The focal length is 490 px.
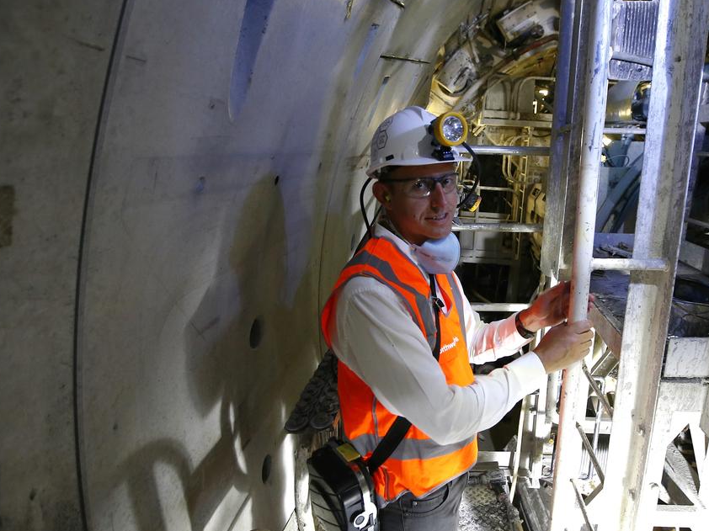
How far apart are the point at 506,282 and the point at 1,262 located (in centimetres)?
934

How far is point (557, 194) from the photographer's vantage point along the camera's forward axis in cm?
258

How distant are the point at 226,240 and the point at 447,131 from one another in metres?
0.89

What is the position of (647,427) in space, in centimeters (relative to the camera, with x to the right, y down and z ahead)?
(121, 67, 198)

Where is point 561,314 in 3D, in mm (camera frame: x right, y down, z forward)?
(902, 213, 2111)

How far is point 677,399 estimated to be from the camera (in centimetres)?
196

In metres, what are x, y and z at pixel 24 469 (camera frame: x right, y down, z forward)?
(-0.68, 0.42, 1.06)

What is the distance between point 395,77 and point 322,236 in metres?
1.25

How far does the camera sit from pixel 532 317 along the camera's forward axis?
2.19 m

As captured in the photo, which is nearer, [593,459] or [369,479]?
[369,479]

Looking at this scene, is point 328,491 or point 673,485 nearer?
point 328,491

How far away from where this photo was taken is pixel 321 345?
11.5 ft

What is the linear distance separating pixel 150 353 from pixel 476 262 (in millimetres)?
7546

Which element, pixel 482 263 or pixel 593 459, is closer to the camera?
pixel 593 459

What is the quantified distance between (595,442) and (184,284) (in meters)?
2.31

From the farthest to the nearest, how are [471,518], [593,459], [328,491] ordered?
[471,518]
[593,459]
[328,491]

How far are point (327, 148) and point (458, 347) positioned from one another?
1.25 m

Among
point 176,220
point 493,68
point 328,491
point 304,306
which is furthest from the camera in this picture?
point 493,68

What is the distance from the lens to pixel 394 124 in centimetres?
191

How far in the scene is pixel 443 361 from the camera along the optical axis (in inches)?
75.2

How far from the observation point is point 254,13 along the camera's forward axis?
4.80 feet

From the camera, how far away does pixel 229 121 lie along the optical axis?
1488 mm

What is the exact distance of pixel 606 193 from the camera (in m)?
4.57
